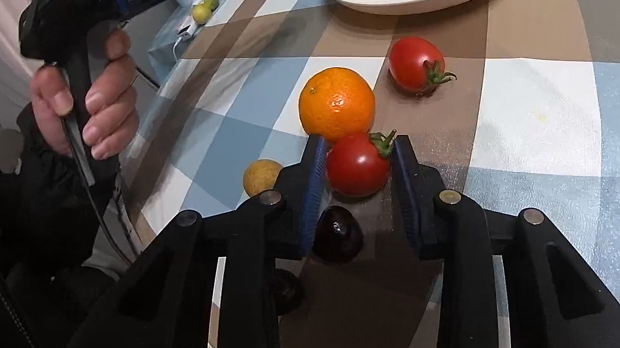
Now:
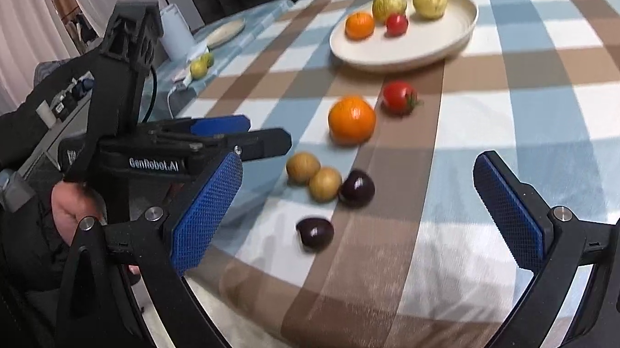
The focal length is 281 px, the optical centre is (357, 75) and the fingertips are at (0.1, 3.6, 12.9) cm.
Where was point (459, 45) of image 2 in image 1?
out of view
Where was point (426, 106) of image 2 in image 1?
[460, 83]
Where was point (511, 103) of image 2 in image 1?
[596, 86]
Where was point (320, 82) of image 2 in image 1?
[309, 31]
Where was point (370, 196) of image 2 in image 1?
[357, 250]
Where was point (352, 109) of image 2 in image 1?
[330, 94]
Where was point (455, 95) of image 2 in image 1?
[507, 63]
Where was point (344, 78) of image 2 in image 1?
[339, 24]
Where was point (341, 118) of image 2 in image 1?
[312, 109]
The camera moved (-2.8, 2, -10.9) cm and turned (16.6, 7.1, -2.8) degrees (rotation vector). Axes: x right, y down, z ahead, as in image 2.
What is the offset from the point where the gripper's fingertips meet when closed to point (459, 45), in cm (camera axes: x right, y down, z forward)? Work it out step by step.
Match in image 1: out of view, so can't triangulate
Depth by eye ≈ 29.7 cm
Right of the camera ≈ 11.5 cm
Down from the camera ≈ -3.3 cm
From the fingertips = (right, down, depth) - fingertips = (11.5, -3.3, 29.7) - (0.1, 3.6, 12.9) = (11.4, -6.9, 16.8) cm
Would closing now pinch that exact spot? no
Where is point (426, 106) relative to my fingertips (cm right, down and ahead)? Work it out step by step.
Match in image 1: (460, 83)
Lens distortion: small
With the camera's turn undone = (460, 83) rotated by (-16.6, -7.1, 2.8) degrees = (424, 170)
Parallax in y = 170 - 106 = 64 px
Pixels from centre = 170 - 75 = 95 px
Depth = (focal length * move down - pixels from centre * move ahead) / parallax = (281 * 2 - 95 * (-10.9)) / 64 = (562 - (-1035.5)) / 64 = 1597.5 / 64 = 25.0 cm
Right of the camera ≈ 6.4 cm
Down from the camera ≈ 2.8 cm
From the fingertips = (right, down, depth) - fingertips = (6.4, 2.8, 25.0) - (0.1, 3.6, 12.9) = (6.3, -0.8, 12.1) cm
Would closing now pinch that exact spot? no
